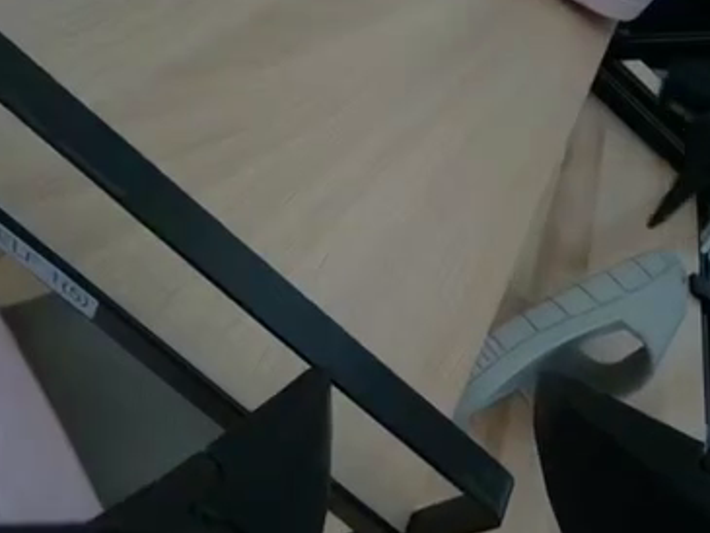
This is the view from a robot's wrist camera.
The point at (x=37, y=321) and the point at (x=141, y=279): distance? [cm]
9.5 centimetres
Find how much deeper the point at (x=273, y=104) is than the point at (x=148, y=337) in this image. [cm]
6.3 centimetres
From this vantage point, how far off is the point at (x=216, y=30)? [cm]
20.9 centimetres
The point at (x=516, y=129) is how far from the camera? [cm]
27.6 centimetres
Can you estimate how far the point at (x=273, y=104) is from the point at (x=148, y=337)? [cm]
9.5 centimetres
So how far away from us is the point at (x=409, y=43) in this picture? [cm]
26.5 centimetres
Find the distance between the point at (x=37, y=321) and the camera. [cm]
21.9 centimetres
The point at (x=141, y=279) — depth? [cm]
14.7 centimetres
